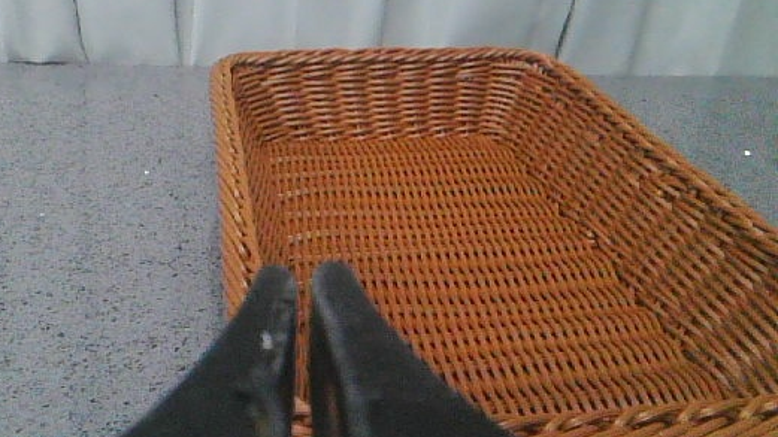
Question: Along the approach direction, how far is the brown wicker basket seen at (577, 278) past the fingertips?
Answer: 0.232 m

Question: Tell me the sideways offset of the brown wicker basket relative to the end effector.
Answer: right 0.145 m

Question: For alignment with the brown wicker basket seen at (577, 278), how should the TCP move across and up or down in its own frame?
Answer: right 0.145 m and down 0.126 m

